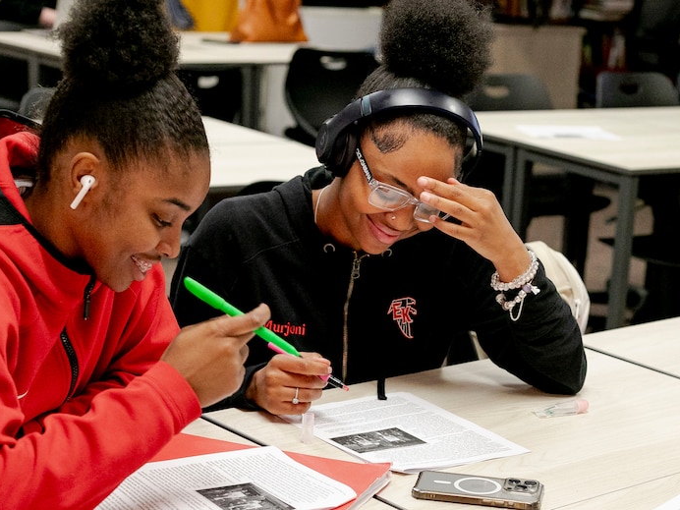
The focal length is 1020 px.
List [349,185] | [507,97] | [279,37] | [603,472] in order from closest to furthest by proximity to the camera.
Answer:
[603,472]
[349,185]
[507,97]
[279,37]

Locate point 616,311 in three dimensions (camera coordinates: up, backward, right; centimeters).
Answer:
(-17, -309, 84)

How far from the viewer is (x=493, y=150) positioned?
361cm

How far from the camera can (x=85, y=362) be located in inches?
51.1

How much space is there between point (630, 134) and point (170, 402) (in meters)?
2.93

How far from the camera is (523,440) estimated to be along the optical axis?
1.43 meters

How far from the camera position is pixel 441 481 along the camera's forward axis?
1259mm

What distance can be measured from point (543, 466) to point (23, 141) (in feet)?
2.55

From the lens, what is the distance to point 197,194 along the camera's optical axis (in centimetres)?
114

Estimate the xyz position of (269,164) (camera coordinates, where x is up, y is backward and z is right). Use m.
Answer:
(0.26, -2.97, -0.21)

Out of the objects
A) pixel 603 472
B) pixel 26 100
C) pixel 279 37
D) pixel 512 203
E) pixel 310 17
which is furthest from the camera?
pixel 310 17

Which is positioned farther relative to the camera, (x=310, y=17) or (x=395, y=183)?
(x=310, y=17)

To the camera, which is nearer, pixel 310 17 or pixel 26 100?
pixel 26 100

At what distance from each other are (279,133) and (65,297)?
512 centimetres

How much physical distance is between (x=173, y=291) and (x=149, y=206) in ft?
2.03

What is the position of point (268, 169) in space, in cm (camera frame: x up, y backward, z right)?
(24, -290, -20)

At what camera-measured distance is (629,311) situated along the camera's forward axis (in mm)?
4189

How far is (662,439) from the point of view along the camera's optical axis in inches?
56.8

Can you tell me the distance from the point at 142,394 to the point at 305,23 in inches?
222

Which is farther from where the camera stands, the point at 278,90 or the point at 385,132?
the point at 278,90

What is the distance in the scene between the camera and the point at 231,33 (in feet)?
17.4

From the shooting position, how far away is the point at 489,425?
58.6 inches

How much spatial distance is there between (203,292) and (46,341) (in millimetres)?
190
